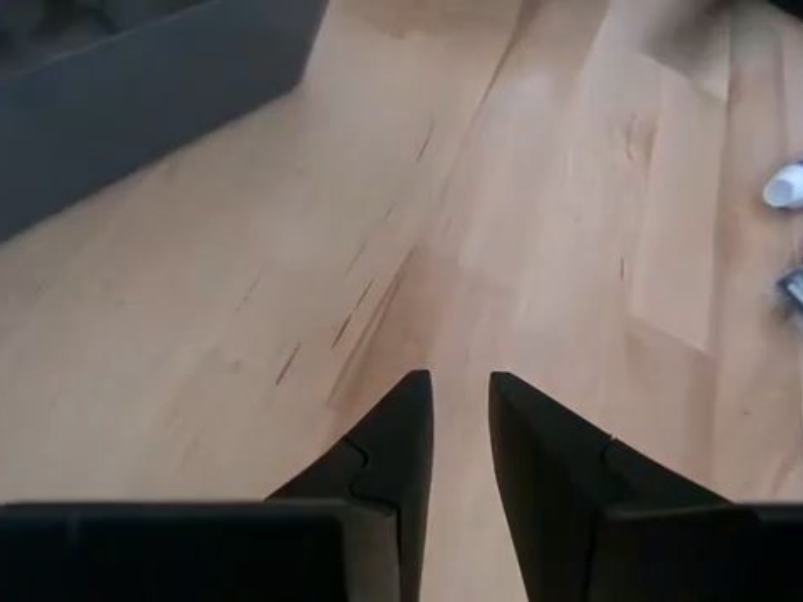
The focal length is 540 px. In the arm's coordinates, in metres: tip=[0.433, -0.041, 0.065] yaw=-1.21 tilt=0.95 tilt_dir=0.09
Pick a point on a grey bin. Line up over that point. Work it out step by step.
Grey bin: at (39, 99)
Going straight down, the gripper lands at: (373, 477)
Error right in the image ~ -0.101 m
Error up in the image ~ 0.068 m
Image right, in the arm's axes = (cos(yaw), sin(yaw)) = (cos(-1.21), sin(-1.21)) = (0.353, -0.936)
Image up, in the arm's axes = (-sin(yaw), cos(yaw)) = (0.936, 0.353)
Move = error right * image right + error up * image up = -0.101 * (0.353, -0.936) + 0.068 * (0.936, 0.353) = (0.028, 0.119) m
Goal = tip + move = (0.433, -0.041) + (0.028, 0.119) = (0.461, 0.078) m
Length of the move = sqrt(0.028**2 + 0.119**2) = 0.122 m
Lined up before the move (within 0.02 m)? 0.122 >= 0.02, so no
